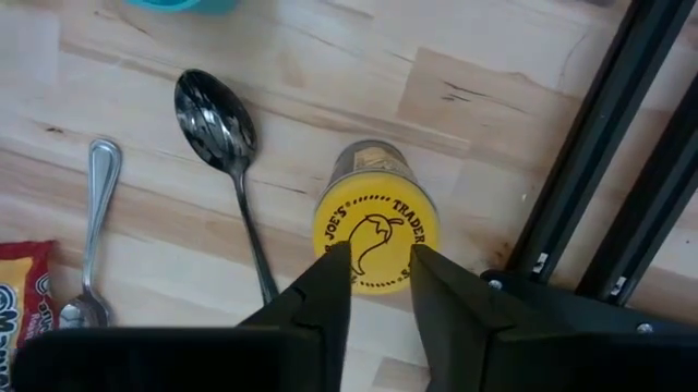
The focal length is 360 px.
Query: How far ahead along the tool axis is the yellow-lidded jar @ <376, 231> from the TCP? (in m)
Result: 0.023 m
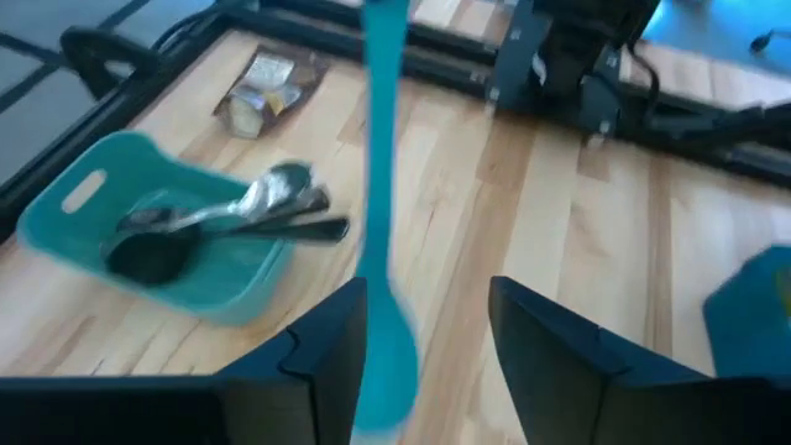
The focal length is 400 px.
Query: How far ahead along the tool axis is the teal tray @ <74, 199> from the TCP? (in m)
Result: 0.168 m
